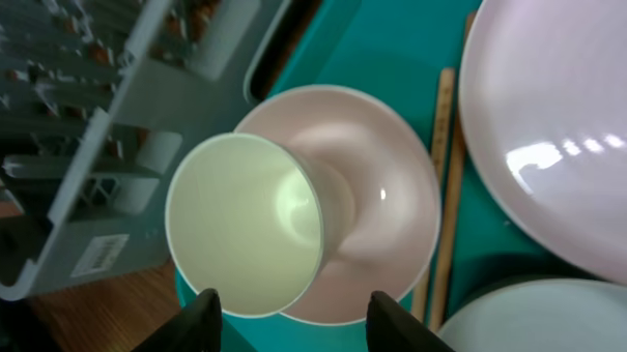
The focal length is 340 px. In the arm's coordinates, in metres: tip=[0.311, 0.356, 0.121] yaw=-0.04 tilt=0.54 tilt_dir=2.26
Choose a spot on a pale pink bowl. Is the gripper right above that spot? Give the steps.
Pale pink bowl: pixel (378, 208)
Where the gripper would land: (364, 237)
Error right in the image ~ 0.008 m
Error up in the image ~ 0.017 m
Image right, in the arm's axes = (cos(yaw), sin(yaw)) = (cos(-0.04), sin(-0.04)) = (0.999, -0.040)
Image up, in the arm's axes = (-sin(yaw), cos(yaw)) = (0.040, 0.999)
Move = error right * image right + error up * image up = 0.008 * (0.999, -0.040) + 0.017 * (0.040, 0.999) = (0.009, 0.017) m
Goal = tip + move = (0.311, 0.356) + (0.009, 0.017) = (0.320, 0.373) m
Length of the move = sqrt(0.009**2 + 0.017**2) = 0.019 m
Lined up (within 0.02 m)? 0.019 < 0.02, so yes
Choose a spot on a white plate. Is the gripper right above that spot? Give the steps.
White plate: pixel (554, 136)
Where the gripper would land: (364, 237)
Error right in the image ~ 0.092 m
Error up in the image ~ 0.058 m
Image right, in the arm's axes = (cos(yaw), sin(yaw)) = (cos(-0.04), sin(-0.04)) = (0.999, -0.040)
Image up, in the arm's axes = (-sin(yaw), cos(yaw)) = (0.040, 0.999)
Move = error right * image right + error up * image up = 0.092 * (0.999, -0.040) + 0.058 * (0.040, 0.999) = (0.094, 0.054) m
Goal = tip + move = (0.311, 0.356) + (0.094, 0.054) = (0.405, 0.410) m
Length of the move = sqrt(0.094**2 + 0.054**2) = 0.108 m
Lined up (within 0.02 m)? 0.108 >= 0.02, so no
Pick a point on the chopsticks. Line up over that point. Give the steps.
Chopsticks: pixel (452, 197)
Where the gripper would land: (364, 237)
Error right in the image ~ 0.047 m
Error up in the image ~ 0.026 m
Image right, in the arm's axes = (cos(yaw), sin(yaw)) = (cos(-0.04), sin(-0.04)) = (0.999, -0.040)
Image up, in the arm's axes = (-sin(yaw), cos(yaw)) = (0.040, 0.999)
Move = error right * image right + error up * image up = 0.047 * (0.999, -0.040) + 0.026 * (0.040, 0.999) = (0.048, 0.024) m
Goal = tip + move = (0.311, 0.356) + (0.048, 0.024) = (0.359, 0.380) m
Length of the move = sqrt(0.048**2 + 0.024**2) = 0.054 m
Lined up before moving (within 0.02 m)? 0.054 >= 0.02, so no
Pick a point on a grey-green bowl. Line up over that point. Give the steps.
Grey-green bowl: pixel (534, 336)
Where the gripper would land: (364, 237)
Error right in the image ~ 0.086 m
Error up in the image ~ -0.043 m
Image right, in the arm's axes = (cos(yaw), sin(yaw)) = (cos(-0.04), sin(-0.04)) = (0.999, -0.040)
Image up, in the arm's axes = (-sin(yaw), cos(yaw)) = (0.040, 0.999)
Move = error right * image right + error up * image up = 0.086 * (0.999, -0.040) + (-0.043) * (0.040, 0.999) = (0.084, -0.046) m
Goal = tip + move = (0.311, 0.356) + (0.084, -0.046) = (0.395, 0.310) m
Length of the move = sqrt(0.084**2 + (-0.046)**2) = 0.096 m
Lined up before moving (within 0.02 m)? 0.096 >= 0.02, so no
